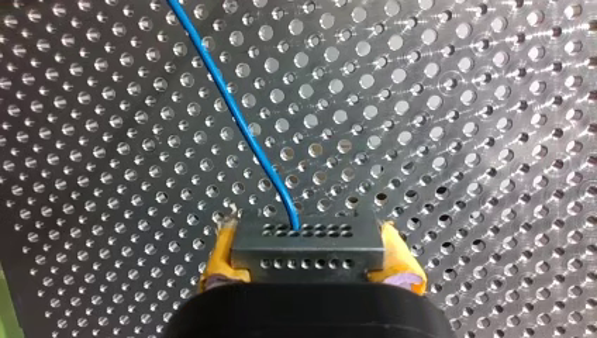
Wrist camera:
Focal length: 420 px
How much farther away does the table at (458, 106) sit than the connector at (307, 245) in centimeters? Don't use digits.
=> Sixteen centimetres
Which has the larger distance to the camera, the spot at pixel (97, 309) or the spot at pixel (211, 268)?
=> The spot at pixel (97, 309)
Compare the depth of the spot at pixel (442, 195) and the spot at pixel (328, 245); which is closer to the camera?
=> The spot at pixel (328, 245)
